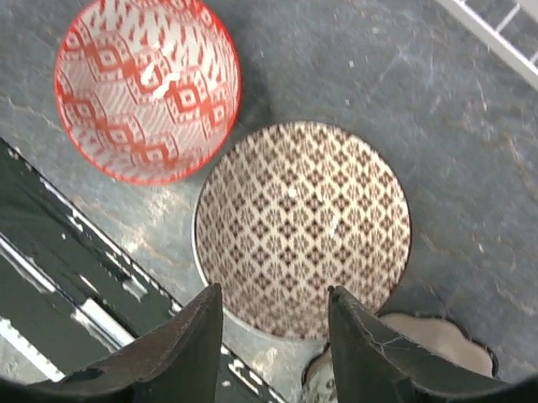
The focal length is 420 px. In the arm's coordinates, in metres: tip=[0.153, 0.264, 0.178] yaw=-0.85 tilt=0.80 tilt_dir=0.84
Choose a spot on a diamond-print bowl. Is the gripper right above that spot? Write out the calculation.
Diamond-print bowl: pixel (303, 211)
Where the gripper would land: (298, 262)
Gap right in the picture ≈ 0.003 m
Gap up in the picture ≈ 0.032 m
Picture right, in the arm's axes = (cos(yaw), sin(yaw)) = (cos(-0.85), sin(-0.85)) = (0.660, -0.751)
Picture up, in the arm's axes = (-sin(yaw), cos(yaw)) = (0.751, 0.660)
Move = gap right × picture right + gap up × picture up = 0.003 × (0.660, -0.751) + 0.032 × (0.751, 0.660) = (0.026, 0.019) m
Goal = tip + move = (0.153, 0.264) + (0.026, 0.019) = (0.179, 0.283) m
Length of the move = √(0.026² + 0.019²) = 0.032 m
Lined up (within 0.02 m)? 0.032 ≥ 0.02, so no
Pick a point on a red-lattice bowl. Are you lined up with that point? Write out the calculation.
Red-lattice bowl: pixel (149, 85)
Where the gripper would land: (298, 262)
Gap right in the picture ≈ -0.108 m
Gap up in the picture ≈ 0.121 m
Picture right, in the arm's axes = (cos(yaw), sin(yaw)) = (cos(-0.85), sin(-0.85)) = (0.660, -0.751)
Picture up, in the arm's axes = (-sin(yaw), cos(yaw)) = (0.751, 0.660)
Move = gap right × picture right + gap up × picture up = -0.108 × (0.660, -0.751) + 0.121 × (0.751, 0.660) = (0.020, 0.161) m
Goal = tip + move = (0.153, 0.264) + (0.020, 0.161) = (0.173, 0.425) m
Length of the move = √(0.020² + 0.161²) = 0.162 m
Lined up (within 0.02 m)? 0.162 ≥ 0.02, so no
